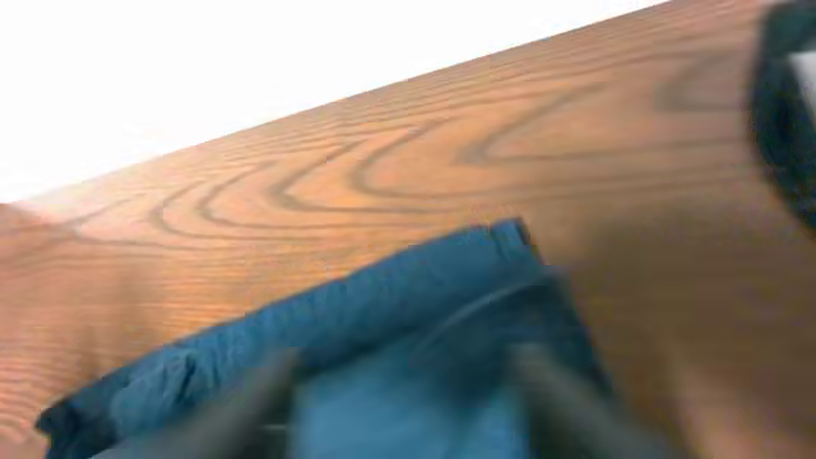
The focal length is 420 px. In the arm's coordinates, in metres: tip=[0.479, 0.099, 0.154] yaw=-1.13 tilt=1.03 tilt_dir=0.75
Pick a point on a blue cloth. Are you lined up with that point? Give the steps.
Blue cloth: at (381, 333)
Where the gripper would land if lowered vertically: (542, 429)
Error right in the image ≈ -0.097 m
Error up in the image ≈ 0.062 m
Image right, in the arm's axes = (cos(yaw), sin(yaw)) = (cos(-1.13), sin(-1.13)) = (0.427, -0.904)
Image up, in the arm's axes = (-sin(yaw), cos(yaw)) = (0.904, 0.427)
Move = error right × image right + error up × image up = -0.097 × (0.427, -0.904) + 0.062 × (0.904, 0.427) = (0.015, 0.114) m
Goal = tip + move = (0.479, 0.099) + (0.015, 0.114) = (0.494, 0.213) m
Length of the move = √(0.015² + 0.114²) = 0.115 m
Lined up (within 0.02 m)? 0.115 ≥ 0.02, so no
